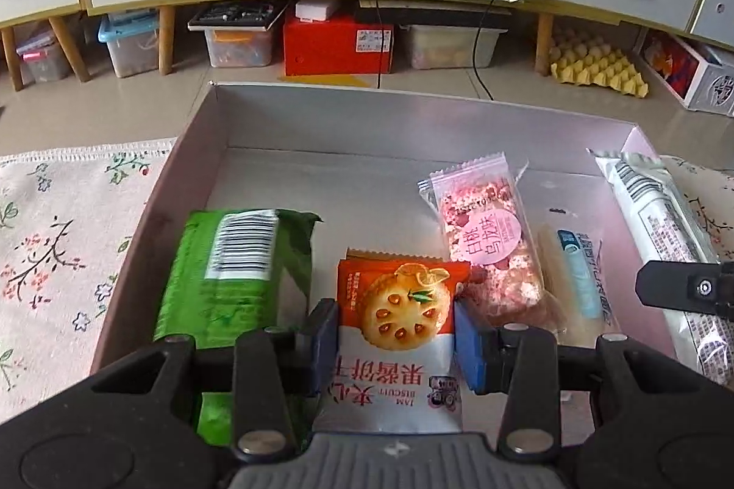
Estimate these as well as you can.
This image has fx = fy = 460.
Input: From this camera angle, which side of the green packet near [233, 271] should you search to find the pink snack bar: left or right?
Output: right
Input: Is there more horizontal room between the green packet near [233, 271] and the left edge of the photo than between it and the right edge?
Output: no
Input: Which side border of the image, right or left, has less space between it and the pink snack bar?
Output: right
